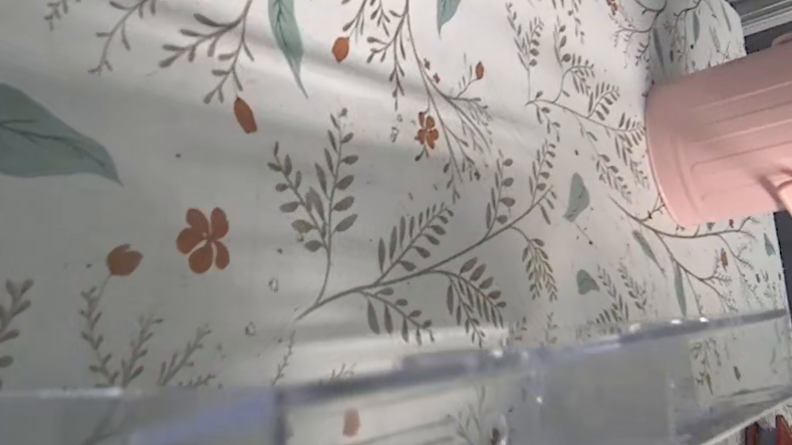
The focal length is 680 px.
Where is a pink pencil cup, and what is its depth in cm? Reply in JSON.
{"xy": [763, 131], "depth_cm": 37.2}
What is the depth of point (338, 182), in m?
0.215
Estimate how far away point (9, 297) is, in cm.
14.0
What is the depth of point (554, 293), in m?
0.304
